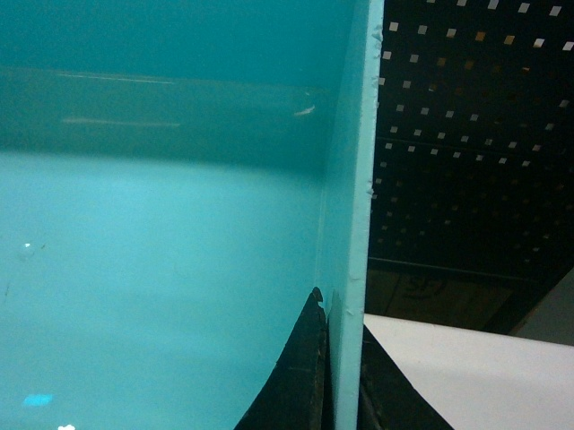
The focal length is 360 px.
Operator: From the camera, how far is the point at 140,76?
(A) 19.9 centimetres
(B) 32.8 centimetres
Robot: (A) 19.9 centimetres
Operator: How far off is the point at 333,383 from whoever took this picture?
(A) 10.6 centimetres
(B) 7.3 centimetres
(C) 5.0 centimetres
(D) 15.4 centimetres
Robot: (B) 7.3 centimetres
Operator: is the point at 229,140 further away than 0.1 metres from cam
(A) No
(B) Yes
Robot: (B) Yes
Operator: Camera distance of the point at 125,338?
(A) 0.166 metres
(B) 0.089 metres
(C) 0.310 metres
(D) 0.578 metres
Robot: (A) 0.166 metres
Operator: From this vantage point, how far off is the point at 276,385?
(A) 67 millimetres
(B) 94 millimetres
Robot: (A) 67 millimetres
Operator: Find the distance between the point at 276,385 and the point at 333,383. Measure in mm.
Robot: 13 millimetres
